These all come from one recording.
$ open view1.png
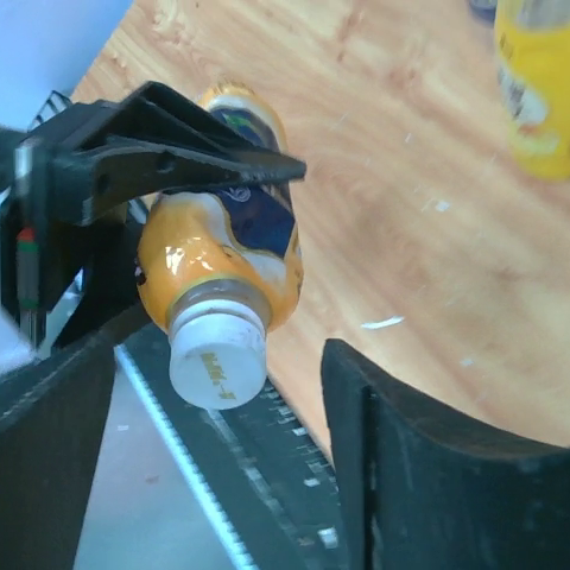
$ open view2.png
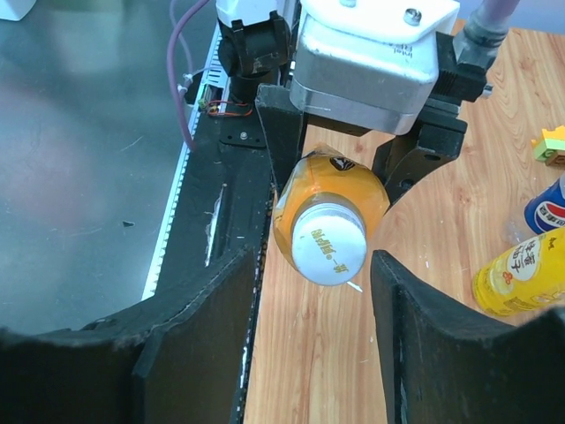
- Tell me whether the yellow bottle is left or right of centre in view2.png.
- Right
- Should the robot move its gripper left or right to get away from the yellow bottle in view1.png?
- Left
